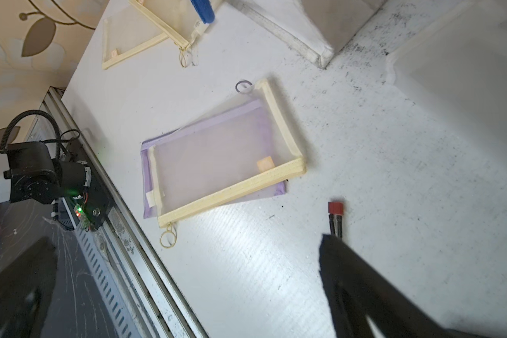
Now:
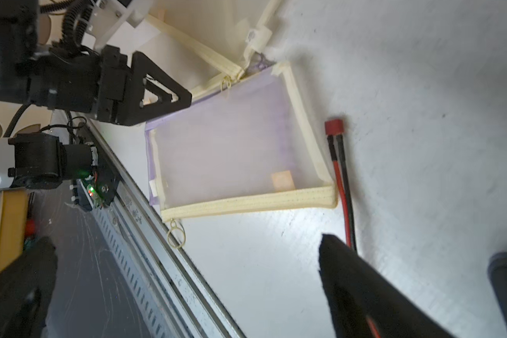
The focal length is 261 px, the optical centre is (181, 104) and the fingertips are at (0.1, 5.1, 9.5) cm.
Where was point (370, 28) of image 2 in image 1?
[372, 137]
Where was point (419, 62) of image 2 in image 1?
[405, 174]
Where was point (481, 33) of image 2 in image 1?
[449, 166]
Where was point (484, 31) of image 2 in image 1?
[451, 165]
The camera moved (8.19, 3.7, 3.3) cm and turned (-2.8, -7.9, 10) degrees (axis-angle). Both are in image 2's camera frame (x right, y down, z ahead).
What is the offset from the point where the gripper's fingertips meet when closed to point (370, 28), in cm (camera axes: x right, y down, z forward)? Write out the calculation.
Same point in image 1: (372, 137)
Lens distortion: small
With the camera's turn undone = (372, 137) rotated by (2.8, 7.9, -10) degrees = (435, 86)
Parallax in x = 435 - 370 = 65 px
Pixels from centre = 435 - 181 = 254 px
Depth = (focal length * move right - pixels from centre * move ahead) / parallax = (261 * 8.19 - 254 * 3.3) / 65 = (2137.59 - 838.2) / 65 = 1299.39 / 65 = 20.0 cm
Right of the camera ~ 14.5 cm
Down from the camera ~ -5.4 cm
Offset = (right, down, depth) - fingertips = (14.5, -5.4, 20.0) - (0.1, 5.1, 9.5) = (14.4, -10.5, 10.5) cm
Between the fingers? no
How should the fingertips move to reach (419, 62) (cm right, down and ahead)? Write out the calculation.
Same point in image 1: (405, 174)
Lens distortion: small
With the camera's turn undone = (405, 174) rotated by (2.8, 7.9, -10) degrees = (483, 121)
Parallax in x = 483 - 419 = 64 px
Pixels from centre = 483 - 181 = 302 px
Depth = (focal length * move right - pixels from centre * move ahead) / parallax = (261 * 8.19 - 302 * 3.3) / 64 = (2137.59 - 996.6) / 64 = 1140.99 / 64 = 17.8 cm
Right of the camera ~ 16.2 cm
Down from the camera ~ -2.7 cm
Offset = (right, down, depth) - fingertips = (16.2, -2.7, 17.8) - (0.1, 5.1, 9.5) = (16.1, -7.8, 8.3) cm
Between the fingers? no
